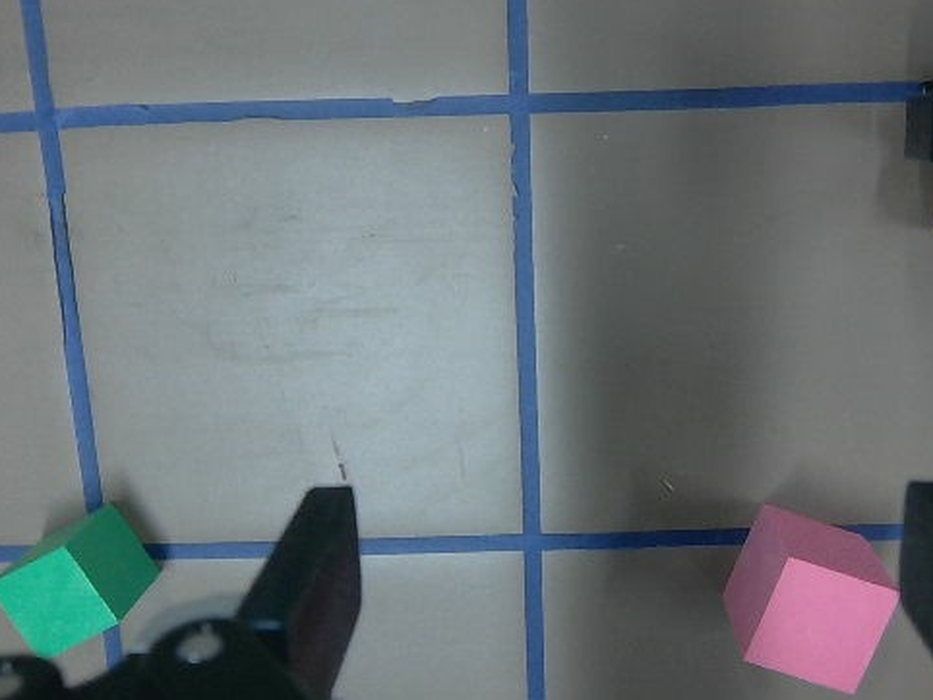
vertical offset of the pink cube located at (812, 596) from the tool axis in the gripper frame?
Down: 164 millimetres
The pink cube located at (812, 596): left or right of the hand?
Right
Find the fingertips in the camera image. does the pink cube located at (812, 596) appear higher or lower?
Lower
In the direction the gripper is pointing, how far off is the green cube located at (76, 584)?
Approximately 248 millimetres
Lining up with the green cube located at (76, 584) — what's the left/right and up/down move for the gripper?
Left: 255 millimetres, down: 165 millimetres
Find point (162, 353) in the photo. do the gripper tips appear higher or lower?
Lower
